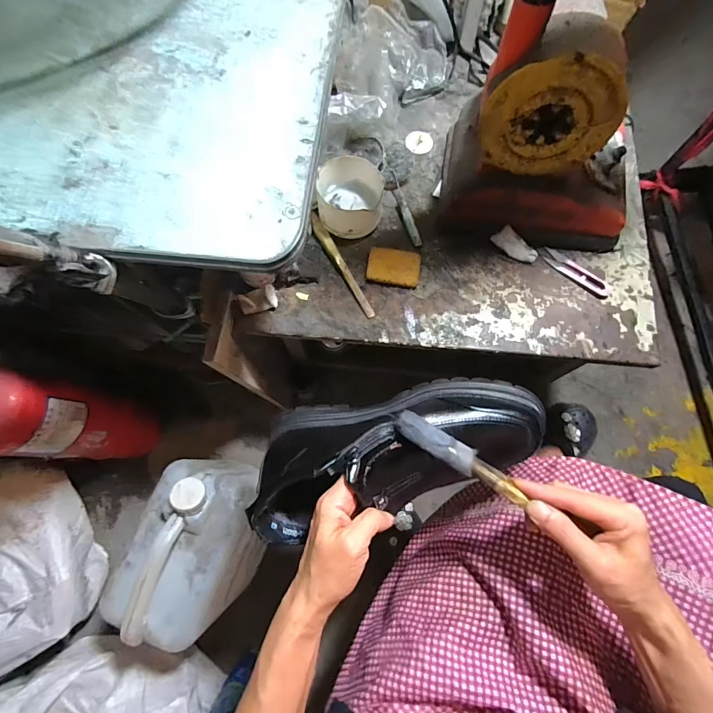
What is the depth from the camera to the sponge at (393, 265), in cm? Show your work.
Edge pixels: (366, 263), (420, 271)
Actual span across the line of sight ≈ 7.4 cm
Apparent span = √((420 - 366)² + (271 - 263)²) = 55 px
Focal length ≈ 380 px
Distance from the camera = focal length × actual span / apparent span = 380 × 7.4 / 55 = 51.1 cm
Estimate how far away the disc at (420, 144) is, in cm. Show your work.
Edge pixels: (404, 142), (433, 143)
Actual span across the line of sight ≈ 4.4 cm
Apparent span = √((433 - 404)² + (143 - 142)²) = 29 px
Distance from the camera = focal length × actual span / apparent span = 380 × 4.4 / 29 = 57.7 cm
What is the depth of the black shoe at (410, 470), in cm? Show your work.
Edge pixels: (246, 512), (546, 415)
Actual span across the line of sight ≈ 29.9 cm
Apparent span = √((546 - 246)² + (512 - 415)²) = 315 px
Distance from the camera = focal length × actual span / apparent span = 380 × 29.9 / 315 = 36.1 cm
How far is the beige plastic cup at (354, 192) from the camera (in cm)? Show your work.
Edge pixels: (349, 155), (349, 240)
Actual span across the line of sight ≈ 11.9 cm
Apparent span = 240 - 155 = 85 px
Distance from the camera = focal length × actual span / apparent span = 380 × 11.9 / 85 = 53.2 cm
